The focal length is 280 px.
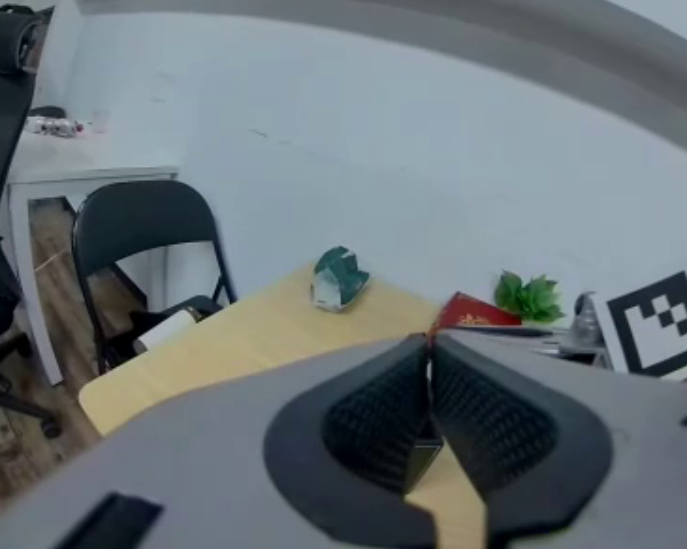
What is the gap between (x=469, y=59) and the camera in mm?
477

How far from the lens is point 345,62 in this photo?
617 mm

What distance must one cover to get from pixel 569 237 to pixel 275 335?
65.1 cm

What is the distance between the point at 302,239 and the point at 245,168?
0.970ft

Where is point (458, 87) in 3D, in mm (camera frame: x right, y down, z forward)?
(246, -425, 514)

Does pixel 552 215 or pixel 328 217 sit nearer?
pixel 552 215

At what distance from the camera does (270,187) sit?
33.32 inches

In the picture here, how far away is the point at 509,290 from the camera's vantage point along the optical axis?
1.975ft

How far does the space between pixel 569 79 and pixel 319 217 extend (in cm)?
73.5

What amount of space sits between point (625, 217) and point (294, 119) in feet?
2.98

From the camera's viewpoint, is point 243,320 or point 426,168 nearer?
point 243,320

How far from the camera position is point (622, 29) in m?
0.23

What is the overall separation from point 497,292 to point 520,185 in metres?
0.27

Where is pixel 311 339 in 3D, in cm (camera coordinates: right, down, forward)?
(-5.8, 11.5, 53.3)

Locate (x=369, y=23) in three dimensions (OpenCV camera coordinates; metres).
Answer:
(0.026, -0.632, 0.550)

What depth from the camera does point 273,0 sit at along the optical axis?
0.65m

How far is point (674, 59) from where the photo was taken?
0.664 ft

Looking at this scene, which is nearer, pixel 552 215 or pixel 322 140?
pixel 552 215

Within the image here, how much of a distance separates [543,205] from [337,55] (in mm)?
660

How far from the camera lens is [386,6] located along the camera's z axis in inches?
20.22

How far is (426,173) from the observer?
2.042 ft
